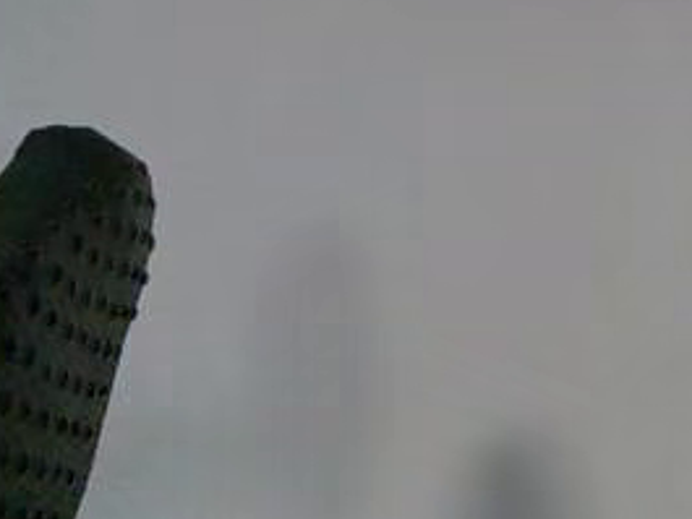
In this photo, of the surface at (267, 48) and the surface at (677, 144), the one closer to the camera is the surface at (677, 144).
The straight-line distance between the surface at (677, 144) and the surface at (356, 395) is 10.4 cm.
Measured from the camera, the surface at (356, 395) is 21.4 cm away.
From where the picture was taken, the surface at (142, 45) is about 30.7 cm away.
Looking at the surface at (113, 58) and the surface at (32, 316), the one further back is the surface at (113, 58).
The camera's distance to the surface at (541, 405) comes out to 20.8 cm.
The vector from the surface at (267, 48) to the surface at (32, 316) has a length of 23.2 cm.
